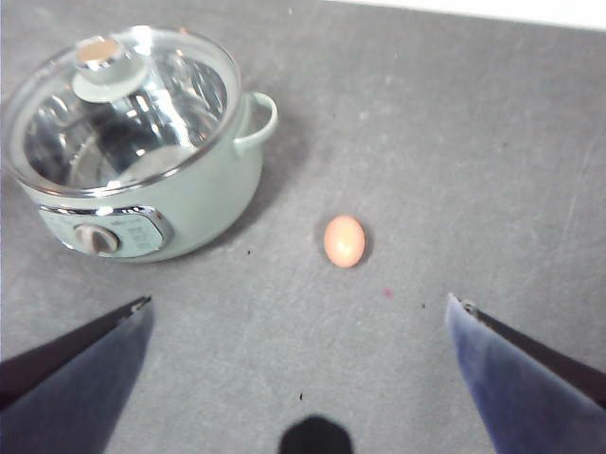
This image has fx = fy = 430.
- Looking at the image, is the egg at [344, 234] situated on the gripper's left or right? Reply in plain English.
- The egg at [344, 234]? right.
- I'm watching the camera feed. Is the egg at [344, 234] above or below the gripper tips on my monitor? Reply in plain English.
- The egg at [344, 234] appears above the gripper tips in the picture.
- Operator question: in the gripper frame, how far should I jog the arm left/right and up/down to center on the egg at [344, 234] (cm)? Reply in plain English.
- Go 3.5 cm to the right and 9.3 cm down.
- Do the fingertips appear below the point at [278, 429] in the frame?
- No.
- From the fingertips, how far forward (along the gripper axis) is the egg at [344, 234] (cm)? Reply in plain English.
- Looks like 28.6 cm.
